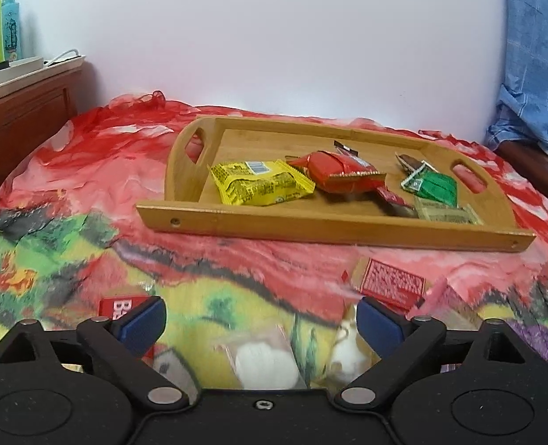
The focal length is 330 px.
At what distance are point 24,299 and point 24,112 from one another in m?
0.356

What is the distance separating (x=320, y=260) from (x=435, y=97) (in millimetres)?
615

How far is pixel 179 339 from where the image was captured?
0.596ft

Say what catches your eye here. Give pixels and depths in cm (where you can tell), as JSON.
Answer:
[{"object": "colourful cloth", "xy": [44, 251], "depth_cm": 22.5}, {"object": "yellow packet", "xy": [260, 182], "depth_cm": 28.3}, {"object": "pale flat packet", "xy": [445, 214], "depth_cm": 28.2}, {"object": "green packet", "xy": [434, 187], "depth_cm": 32.4}, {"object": "red packet", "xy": [119, 308]}, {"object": "red box", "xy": [391, 284], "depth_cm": 22.5}]

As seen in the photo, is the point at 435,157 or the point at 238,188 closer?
the point at 238,188

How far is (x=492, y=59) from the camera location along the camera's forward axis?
59.2 centimetres

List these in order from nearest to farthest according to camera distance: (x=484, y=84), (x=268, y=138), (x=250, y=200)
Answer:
(x=250, y=200) → (x=268, y=138) → (x=484, y=84)

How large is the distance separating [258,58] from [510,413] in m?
0.678

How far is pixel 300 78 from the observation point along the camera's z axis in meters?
0.636

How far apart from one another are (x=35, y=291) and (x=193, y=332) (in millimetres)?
128

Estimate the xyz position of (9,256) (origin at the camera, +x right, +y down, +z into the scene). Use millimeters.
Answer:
(-228, 30, 216)

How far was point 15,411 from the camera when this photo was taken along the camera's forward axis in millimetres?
42

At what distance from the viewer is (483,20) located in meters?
0.540

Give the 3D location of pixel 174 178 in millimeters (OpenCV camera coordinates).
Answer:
(-83, -37, 266)

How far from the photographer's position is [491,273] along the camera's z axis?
0.819 feet

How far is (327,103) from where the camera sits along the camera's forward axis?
0.667 metres

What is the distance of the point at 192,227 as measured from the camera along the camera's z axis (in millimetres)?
250

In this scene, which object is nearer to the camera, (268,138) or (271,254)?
(271,254)
